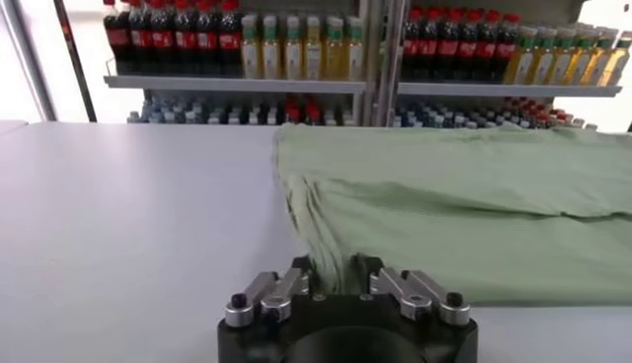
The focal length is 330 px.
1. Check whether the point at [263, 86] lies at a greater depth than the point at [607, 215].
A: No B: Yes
B
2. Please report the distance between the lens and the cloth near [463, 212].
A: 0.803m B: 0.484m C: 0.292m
C
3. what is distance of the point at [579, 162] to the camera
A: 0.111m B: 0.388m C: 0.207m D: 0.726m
B
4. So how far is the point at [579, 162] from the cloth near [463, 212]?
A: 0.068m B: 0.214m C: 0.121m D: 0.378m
B
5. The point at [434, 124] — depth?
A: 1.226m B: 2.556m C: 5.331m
A
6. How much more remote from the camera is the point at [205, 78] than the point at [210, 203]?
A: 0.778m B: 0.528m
A
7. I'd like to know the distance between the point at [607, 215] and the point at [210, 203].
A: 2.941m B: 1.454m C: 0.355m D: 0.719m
C
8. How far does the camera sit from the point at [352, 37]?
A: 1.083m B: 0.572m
A
